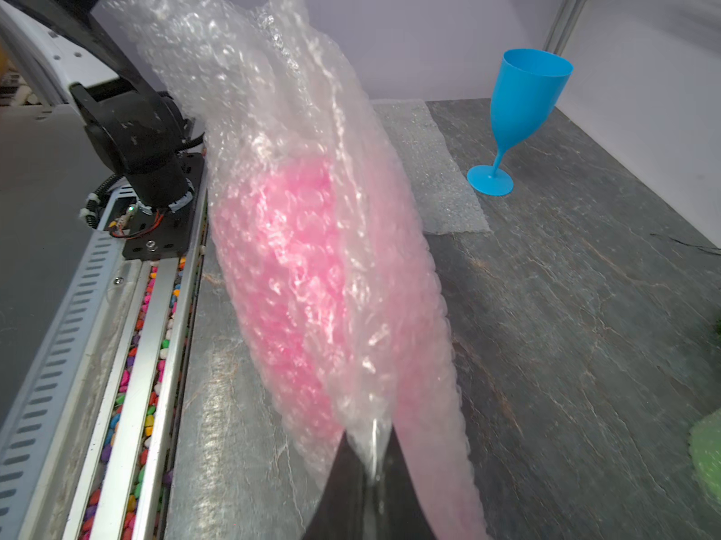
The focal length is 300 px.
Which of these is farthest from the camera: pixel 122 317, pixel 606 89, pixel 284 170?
pixel 606 89

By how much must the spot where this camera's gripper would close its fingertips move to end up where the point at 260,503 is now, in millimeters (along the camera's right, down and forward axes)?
(-80, 122, 146)

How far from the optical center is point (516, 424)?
0.926 ft

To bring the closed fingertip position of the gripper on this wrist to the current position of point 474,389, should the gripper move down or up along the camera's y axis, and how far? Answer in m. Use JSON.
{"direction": "down", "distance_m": 0.060}

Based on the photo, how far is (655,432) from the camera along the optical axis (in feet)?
0.926

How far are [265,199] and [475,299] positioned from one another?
310 millimetres

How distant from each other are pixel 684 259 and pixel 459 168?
0.329 metres

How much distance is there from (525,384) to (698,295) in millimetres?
282

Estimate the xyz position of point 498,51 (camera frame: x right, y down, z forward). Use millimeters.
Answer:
(302, -446, 649)

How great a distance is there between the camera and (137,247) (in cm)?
37.6

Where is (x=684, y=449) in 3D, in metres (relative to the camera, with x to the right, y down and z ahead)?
(0.295, 0.153, 0.275)

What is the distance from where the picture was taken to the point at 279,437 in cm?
26.8

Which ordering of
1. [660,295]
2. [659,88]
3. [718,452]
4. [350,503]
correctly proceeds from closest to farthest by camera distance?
1. [350,503]
2. [718,452]
3. [660,295]
4. [659,88]

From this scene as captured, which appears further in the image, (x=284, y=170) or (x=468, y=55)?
(x=468, y=55)

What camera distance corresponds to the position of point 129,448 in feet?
0.869

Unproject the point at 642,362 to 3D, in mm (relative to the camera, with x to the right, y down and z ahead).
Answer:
(301, 92, 322)

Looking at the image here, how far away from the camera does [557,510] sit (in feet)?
0.808

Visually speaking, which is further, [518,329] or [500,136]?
[500,136]

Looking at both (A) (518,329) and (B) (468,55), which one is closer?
(A) (518,329)

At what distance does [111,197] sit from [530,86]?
0.554 metres

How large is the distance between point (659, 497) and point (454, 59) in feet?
2.351

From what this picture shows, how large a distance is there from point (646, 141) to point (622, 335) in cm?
39.7

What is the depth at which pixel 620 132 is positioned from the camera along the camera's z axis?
1.849 ft

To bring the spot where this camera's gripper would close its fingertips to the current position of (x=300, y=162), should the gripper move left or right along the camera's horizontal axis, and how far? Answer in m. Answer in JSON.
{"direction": "left", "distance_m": 0.022}

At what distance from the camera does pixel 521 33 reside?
634 mm

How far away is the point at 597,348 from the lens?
1.081ft

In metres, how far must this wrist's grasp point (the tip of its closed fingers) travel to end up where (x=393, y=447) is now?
0.020
